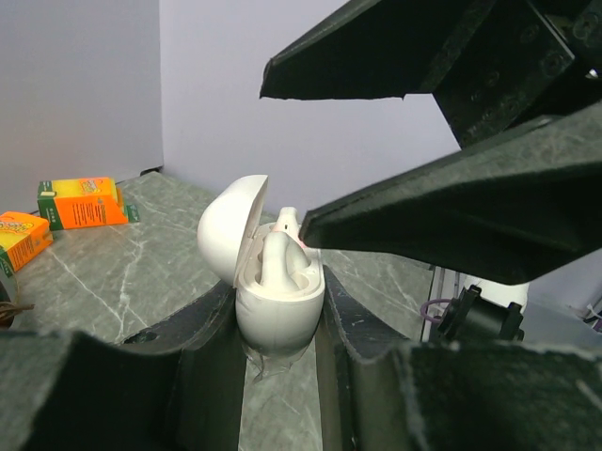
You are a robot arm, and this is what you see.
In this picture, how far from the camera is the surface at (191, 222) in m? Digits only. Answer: 0.759
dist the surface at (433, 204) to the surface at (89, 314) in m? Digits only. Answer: 0.555
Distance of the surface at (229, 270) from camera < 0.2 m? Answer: Yes.
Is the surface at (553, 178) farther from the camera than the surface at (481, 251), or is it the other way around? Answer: surface at (481, 251)
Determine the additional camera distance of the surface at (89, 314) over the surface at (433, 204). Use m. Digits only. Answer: 0.427
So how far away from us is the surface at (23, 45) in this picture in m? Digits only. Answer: 0.591
